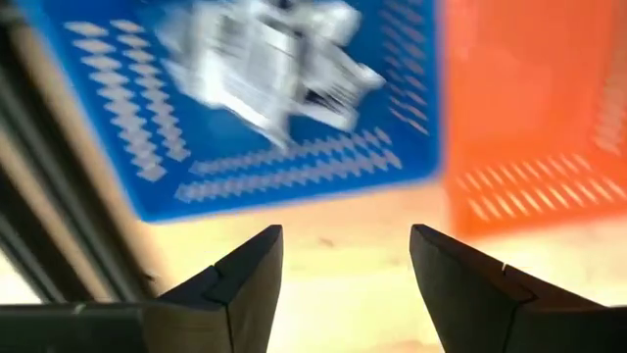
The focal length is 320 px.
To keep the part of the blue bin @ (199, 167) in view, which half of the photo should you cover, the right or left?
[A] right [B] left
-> A
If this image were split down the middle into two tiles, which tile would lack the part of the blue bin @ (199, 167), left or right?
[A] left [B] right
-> B
